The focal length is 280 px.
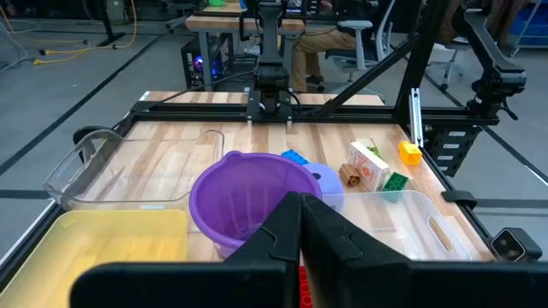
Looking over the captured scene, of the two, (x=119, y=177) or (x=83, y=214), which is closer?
(x=83, y=214)

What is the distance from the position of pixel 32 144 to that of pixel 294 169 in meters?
2.448

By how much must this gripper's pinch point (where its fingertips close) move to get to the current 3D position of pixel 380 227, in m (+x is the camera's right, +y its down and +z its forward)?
(0.173, 0.105, 0.374)

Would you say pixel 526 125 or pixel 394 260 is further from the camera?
pixel 526 125

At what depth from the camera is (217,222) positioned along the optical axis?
0.418 meters

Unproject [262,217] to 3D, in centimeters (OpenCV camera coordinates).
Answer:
(-2.2, 10.2, 46.2)

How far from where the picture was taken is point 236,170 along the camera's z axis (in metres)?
0.418

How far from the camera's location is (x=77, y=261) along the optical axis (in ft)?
1.366

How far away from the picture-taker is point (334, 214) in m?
0.083

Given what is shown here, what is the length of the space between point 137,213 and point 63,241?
0.119m

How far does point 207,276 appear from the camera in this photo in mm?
35

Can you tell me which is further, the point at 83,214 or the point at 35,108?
the point at 35,108

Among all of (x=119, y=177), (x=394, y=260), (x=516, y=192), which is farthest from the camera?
(x=516, y=192)

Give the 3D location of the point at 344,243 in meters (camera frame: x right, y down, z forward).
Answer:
(0.016, 0.020, 0.065)

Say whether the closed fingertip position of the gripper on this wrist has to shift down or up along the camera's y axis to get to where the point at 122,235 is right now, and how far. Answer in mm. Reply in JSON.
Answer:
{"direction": "down", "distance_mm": 111}

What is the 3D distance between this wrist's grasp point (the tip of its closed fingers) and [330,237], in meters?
0.042

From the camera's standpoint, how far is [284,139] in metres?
0.700

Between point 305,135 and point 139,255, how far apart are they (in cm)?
45.6

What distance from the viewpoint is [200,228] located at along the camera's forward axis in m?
0.307

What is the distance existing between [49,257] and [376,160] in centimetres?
54.9

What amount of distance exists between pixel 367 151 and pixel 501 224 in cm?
159.5

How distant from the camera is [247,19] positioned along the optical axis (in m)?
1.719

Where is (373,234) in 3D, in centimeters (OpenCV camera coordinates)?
(16.7, 13.3, 47.0)

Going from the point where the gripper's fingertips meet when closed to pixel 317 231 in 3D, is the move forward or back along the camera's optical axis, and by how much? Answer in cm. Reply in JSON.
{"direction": "back", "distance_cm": 3.5}

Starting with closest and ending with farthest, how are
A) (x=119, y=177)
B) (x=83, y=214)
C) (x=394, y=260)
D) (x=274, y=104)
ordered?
(x=394, y=260) → (x=83, y=214) → (x=119, y=177) → (x=274, y=104)

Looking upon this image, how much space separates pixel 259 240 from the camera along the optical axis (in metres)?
0.066

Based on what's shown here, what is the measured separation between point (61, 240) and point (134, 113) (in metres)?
0.421
